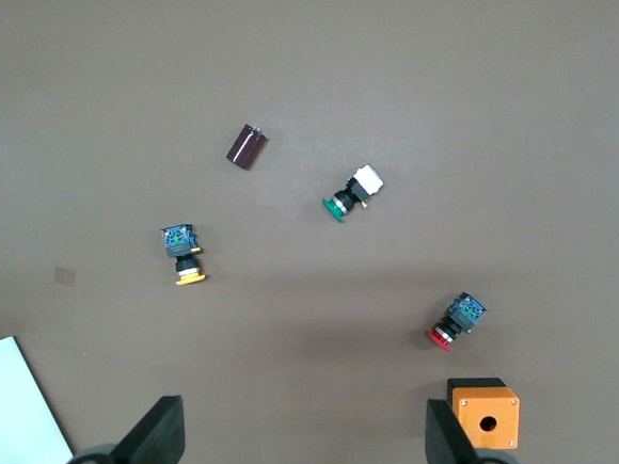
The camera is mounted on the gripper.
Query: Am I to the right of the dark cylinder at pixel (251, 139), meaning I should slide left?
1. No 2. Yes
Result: 2.
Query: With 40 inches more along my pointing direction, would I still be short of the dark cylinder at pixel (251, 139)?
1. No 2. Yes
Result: 1.
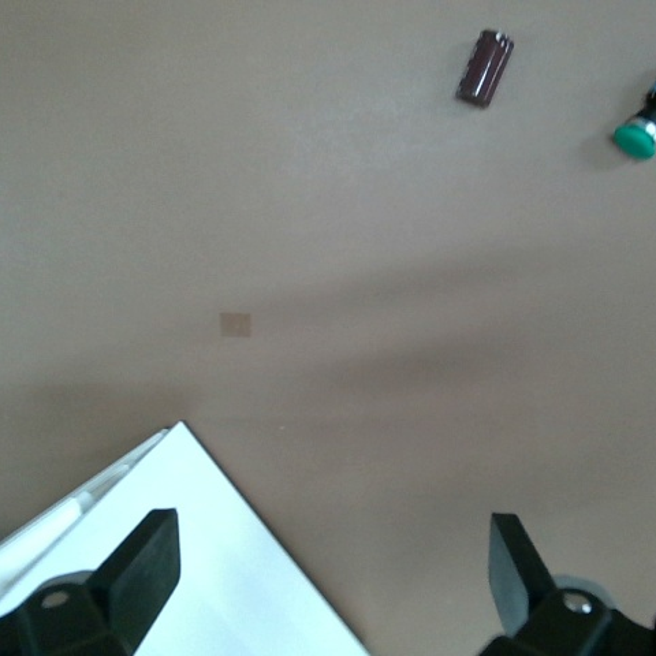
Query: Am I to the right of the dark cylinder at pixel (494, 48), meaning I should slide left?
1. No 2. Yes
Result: 1.
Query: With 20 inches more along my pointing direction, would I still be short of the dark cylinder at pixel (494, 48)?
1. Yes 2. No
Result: 2.
